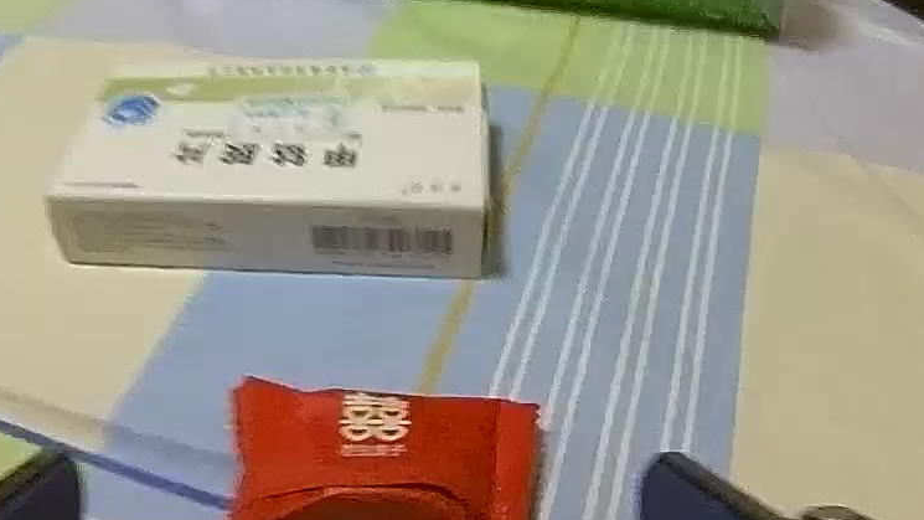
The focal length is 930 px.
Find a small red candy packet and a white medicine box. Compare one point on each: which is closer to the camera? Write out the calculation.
Small red candy packet: at (382, 478), depth ≈ 17.7 cm
White medicine box: at (282, 165), depth ≈ 24.7 cm
Comparison: 17.7 < 24.7
Answer: small red candy packet
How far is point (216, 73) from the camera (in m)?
0.284
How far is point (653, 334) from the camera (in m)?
0.228
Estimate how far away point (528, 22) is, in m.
0.348
